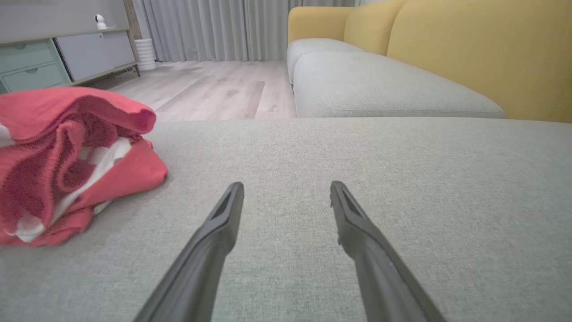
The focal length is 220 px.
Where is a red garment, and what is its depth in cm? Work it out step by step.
Pixel: (98, 122)
Edge pixels: (83, 87), (83, 230)
Apparent size = 230 - 87 = 143 px
Real size: about 12.6 cm
Depth = focal length * real size / apparent size = 220 * 12.6 / 143 = 19.4 cm
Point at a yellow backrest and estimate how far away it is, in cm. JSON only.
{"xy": [493, 44], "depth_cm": 67.6}
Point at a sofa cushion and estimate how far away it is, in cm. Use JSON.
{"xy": [352, 84], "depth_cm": 67.3}
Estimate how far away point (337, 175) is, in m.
0.242
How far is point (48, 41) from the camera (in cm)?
140.7
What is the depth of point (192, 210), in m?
0.207
